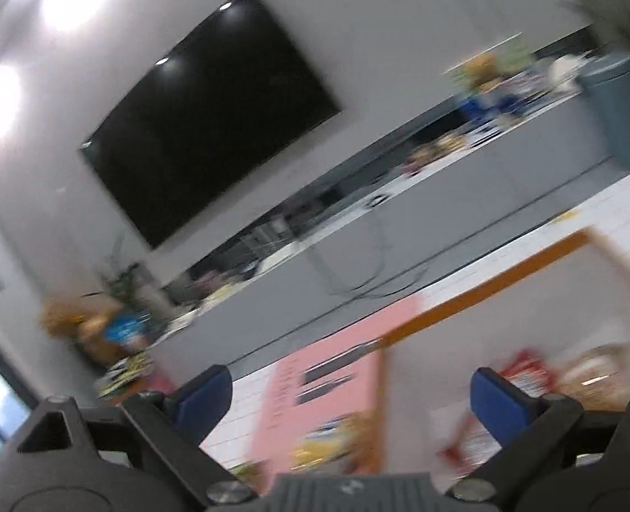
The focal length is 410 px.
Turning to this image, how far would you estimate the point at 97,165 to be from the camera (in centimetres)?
187.6

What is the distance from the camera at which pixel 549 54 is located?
1.413 metres

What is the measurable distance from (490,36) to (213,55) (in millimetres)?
1154

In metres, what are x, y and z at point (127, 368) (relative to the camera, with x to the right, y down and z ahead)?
(-1.026, 0.590, 2.039)

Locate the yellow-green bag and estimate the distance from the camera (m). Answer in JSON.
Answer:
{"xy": [331, 446], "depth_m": 0.371}

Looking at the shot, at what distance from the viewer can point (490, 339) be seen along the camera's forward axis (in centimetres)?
33.6

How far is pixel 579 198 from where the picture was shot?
1256 mm

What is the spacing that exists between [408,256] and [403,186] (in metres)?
0.278

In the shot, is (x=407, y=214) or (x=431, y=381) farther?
(x=407, y=214)

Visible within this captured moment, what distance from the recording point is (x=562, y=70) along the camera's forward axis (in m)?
1.276

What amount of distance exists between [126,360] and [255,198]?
3.744ft

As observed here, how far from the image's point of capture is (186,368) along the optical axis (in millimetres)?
2098

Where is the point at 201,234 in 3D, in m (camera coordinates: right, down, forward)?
(-0.574, -0.109, 2.054)

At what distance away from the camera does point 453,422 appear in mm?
354

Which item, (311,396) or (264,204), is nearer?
(311,396)

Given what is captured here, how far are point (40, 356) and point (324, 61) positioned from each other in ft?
8.004

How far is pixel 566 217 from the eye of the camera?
1.670ft

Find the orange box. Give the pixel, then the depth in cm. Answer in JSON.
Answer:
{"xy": [498, 282], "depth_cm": 31.8}

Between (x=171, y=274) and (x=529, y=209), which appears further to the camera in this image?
(x=171, y=274)
